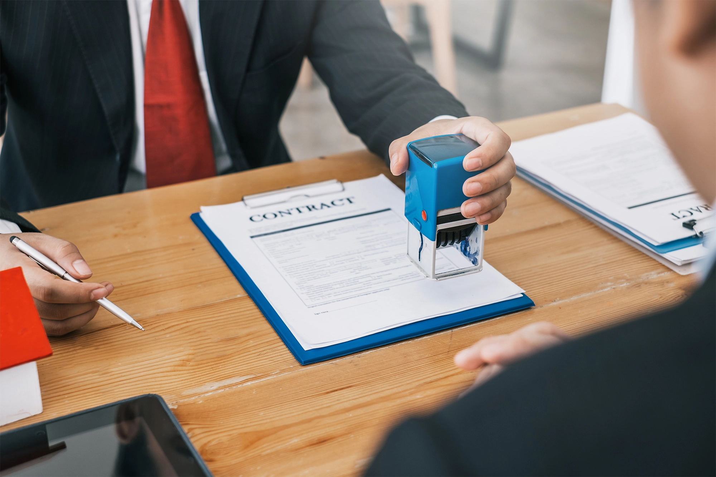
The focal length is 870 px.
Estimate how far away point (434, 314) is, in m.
0.783
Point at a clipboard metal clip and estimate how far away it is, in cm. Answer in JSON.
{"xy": [293, 193], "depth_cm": 97.2}
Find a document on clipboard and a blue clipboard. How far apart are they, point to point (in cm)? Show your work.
Document on clipboard: pixel (341, 261), depth ≈ 85.5 cm
Blue clipboard: pixel (363, 341), depth ≈ 75.3 cm
Offset in the image plane ≈ 7.0 cm
Depth offset = 85.5 − 75.3 = 10.2 cm
Distance = √(offset in the image plane² + depth offset²) = √(7.0² + 10.2²) = 12.4 cm
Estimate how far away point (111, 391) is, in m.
0.708
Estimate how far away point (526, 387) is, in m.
0.442
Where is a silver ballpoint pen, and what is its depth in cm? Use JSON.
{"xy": [68, 277], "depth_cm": 77.4}
